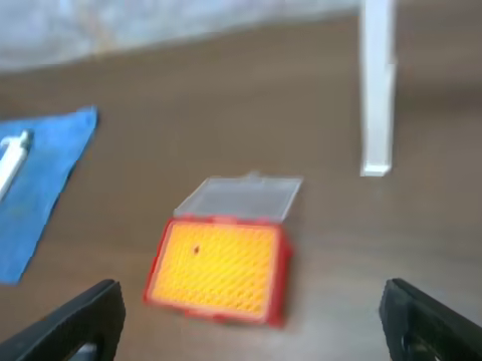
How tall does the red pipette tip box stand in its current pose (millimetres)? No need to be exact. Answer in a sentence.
Its top is 60 millimetres up.

